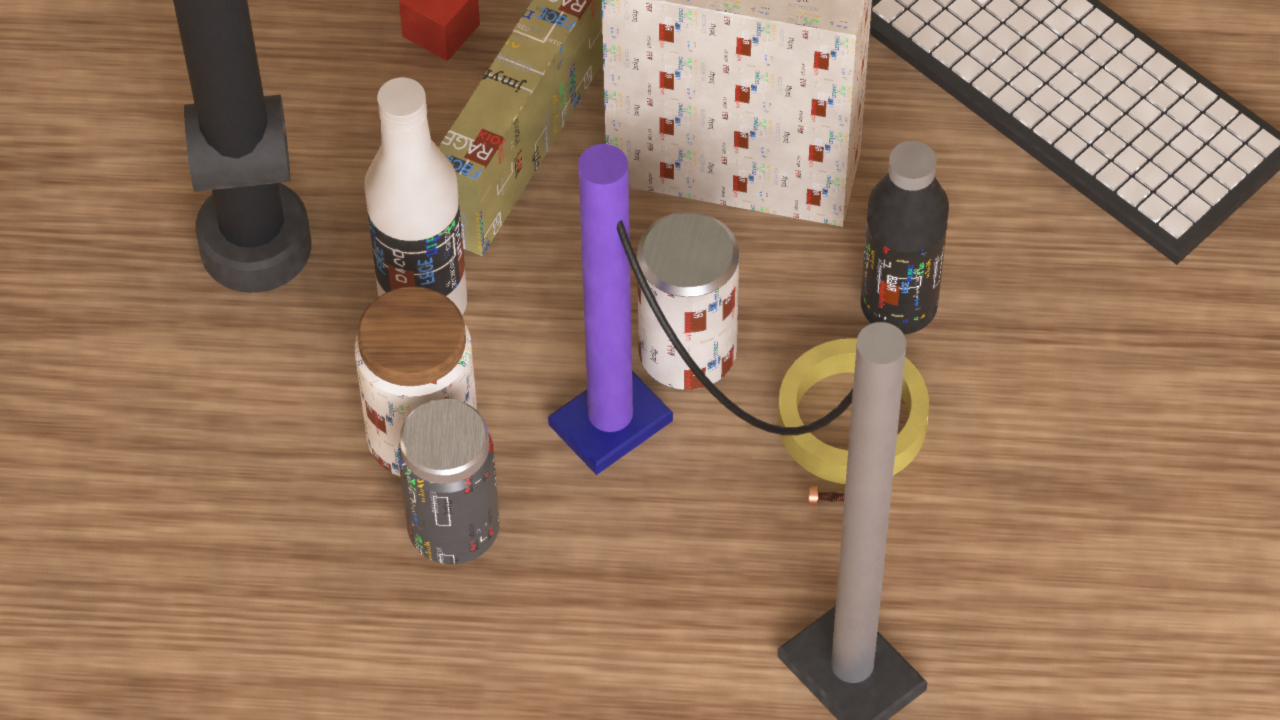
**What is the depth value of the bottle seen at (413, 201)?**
2.30 m

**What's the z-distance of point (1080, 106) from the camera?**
2.50 m

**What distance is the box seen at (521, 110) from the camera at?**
2.41 m

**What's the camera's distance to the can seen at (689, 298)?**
2.30 m

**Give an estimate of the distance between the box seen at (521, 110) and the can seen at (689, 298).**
0.20 m

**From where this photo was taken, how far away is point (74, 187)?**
2.49 m

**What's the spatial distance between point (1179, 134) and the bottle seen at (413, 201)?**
0.56 m

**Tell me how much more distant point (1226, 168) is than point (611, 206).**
0.33 m

